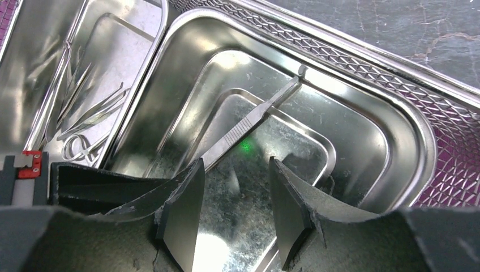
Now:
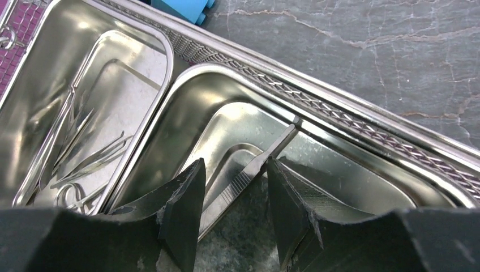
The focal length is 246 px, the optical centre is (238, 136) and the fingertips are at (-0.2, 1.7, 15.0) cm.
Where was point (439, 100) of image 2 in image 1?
[411, 41]
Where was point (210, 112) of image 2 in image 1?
[203, 60]
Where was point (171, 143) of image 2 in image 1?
[168, 92]
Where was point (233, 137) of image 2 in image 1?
[228, 85]
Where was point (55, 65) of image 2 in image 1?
[48, 20]
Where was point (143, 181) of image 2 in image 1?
[143, 127]
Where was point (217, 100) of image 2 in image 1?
[210, 47]
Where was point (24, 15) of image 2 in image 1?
out of view
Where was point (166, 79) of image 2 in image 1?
[160, 29]
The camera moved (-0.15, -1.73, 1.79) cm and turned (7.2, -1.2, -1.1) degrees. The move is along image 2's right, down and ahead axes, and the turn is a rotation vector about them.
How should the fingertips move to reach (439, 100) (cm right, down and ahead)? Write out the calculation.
In image 1: (411, 41)
Lens distortion: small
Without the rotation = (411, 41) rotated by (-7.2, 1.2, 1.1) degrees = (413, 77)
Parallax in x = 413 − 439 = -26 px
Pixels from centre = 413 − 238 = 175 px
Depth = (focal length × move right − pixels from centre × move ahead) / parallax = (246 × (-0.15) − 175 × 1.79) / (-26) = (-36.9 − 313.25) / (-26) = -350.15 / (-26) = 13.5 cm
Right of the camera ≈ 11.2 cm
Down from the camera ≈ -2.0 cm
From the fingertips = (right, down, depth) − fingertips = (11.2, -2.0, 13.5) − (-0.2, 1.7, 15.0) = (11.4, -3.7, -1.5) cm
Between the fingers? no
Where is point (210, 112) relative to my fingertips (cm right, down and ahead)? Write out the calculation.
In image 1: (203, 60)
Lens distortion: small
Without the rotation = (203, 60) rotated by (-7.2, 1.2, 1.1) degrees = (210, 92)
Parallax in y = 92 − 112 = -20 px
Pixels from centre = 92 − 136 = -44 px
Depth = (focal length × move down − pixels from centre × move ahead) / parallax = (246 × (-1.73) − (-44) × 1.79) / (-20) = (-425.58 − (-78.76)) / (-20) = -346.82 / (-20) = 17.3 cm
Right of the camera = (x − centre x) × depth / focal length = (210 − 238) × 17.3 / 246 = -2.0 cm
Down from the camera = (y − centre y) × depth / focal length = (112 − 136) × 17.3 / 246 = -1.7 cm
From the fingertips = (right, down, depth) − fingertips = (-2.0, -1.7, 17.3) − (-0.2, 1.7, 15.0) = (-1.8, -3.4, 2.3) cm
Between the fingers? no
